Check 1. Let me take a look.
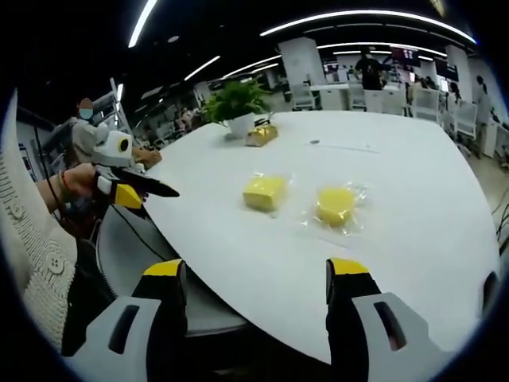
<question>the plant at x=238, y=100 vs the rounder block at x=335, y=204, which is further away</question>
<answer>The plant.</answer>
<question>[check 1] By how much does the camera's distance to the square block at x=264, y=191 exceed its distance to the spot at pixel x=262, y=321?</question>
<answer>189 mm.</answer>
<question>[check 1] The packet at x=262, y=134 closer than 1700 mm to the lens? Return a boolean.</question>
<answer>True</answer>
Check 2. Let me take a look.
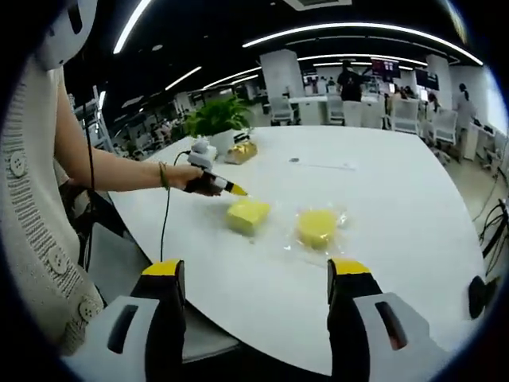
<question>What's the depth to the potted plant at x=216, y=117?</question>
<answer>777 mm.</answer>
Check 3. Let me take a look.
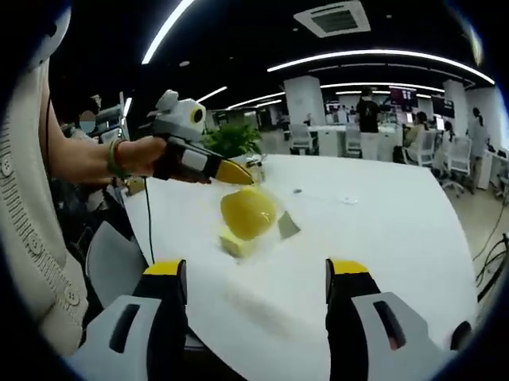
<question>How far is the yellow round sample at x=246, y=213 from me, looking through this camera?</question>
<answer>221 mm.</answer>
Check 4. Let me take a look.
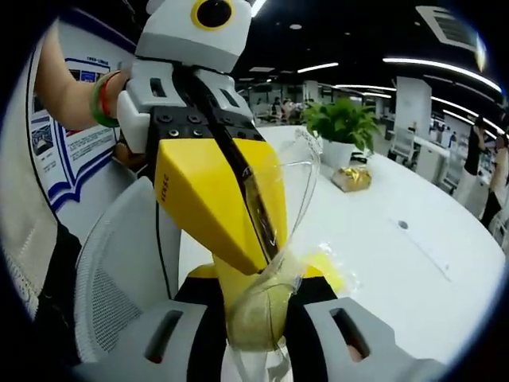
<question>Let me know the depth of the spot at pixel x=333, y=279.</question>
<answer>223 mm.</answer>
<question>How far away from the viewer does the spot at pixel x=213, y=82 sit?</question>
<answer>89 mm.</answer>
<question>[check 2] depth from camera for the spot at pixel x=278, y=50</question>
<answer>3992 mm.</answer>
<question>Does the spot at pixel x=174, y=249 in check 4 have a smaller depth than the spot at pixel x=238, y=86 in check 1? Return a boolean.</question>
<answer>True</answer>
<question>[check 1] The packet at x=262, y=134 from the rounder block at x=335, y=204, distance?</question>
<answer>534 mm.</answer>
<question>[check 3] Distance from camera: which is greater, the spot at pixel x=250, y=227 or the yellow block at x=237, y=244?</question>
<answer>The yellow block at x=237, y=244.</answer>
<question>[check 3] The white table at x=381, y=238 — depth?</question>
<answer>332 mm.</answer>
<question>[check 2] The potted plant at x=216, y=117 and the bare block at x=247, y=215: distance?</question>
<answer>600 mm.</answer>
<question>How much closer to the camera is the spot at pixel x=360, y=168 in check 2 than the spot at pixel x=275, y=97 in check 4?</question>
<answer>4496 mm.</answer>
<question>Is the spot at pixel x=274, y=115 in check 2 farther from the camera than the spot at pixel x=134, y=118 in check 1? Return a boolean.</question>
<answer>False</answer>
